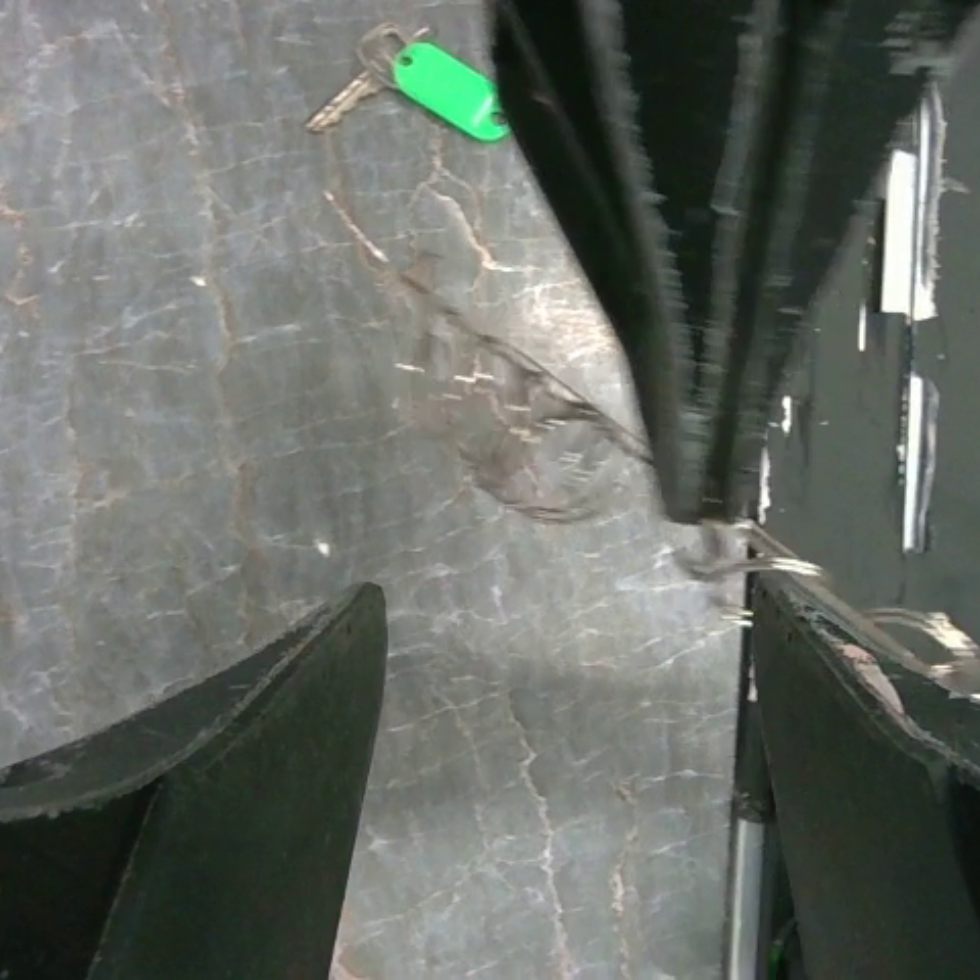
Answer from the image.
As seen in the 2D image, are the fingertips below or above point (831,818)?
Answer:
above
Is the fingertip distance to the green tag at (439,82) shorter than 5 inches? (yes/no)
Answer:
no
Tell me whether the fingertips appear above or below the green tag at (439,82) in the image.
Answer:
below
